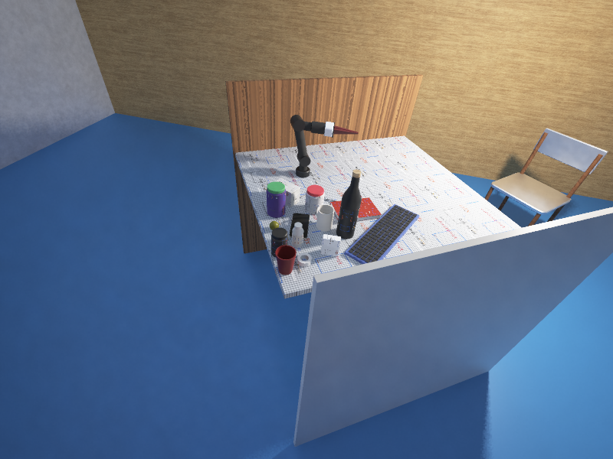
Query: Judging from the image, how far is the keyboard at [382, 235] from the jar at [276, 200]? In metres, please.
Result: ~0.47 m
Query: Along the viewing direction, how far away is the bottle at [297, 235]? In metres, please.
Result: ~1.17 m
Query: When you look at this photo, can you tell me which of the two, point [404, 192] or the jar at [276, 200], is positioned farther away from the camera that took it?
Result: point [404, 192]
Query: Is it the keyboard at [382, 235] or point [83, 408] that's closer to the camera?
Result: the keyboard at [382, 235]
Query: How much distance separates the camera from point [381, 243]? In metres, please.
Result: ~1.24 m
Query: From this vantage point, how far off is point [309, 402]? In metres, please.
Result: ~1.08 m
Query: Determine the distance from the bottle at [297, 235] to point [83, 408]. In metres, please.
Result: ~1.39 m
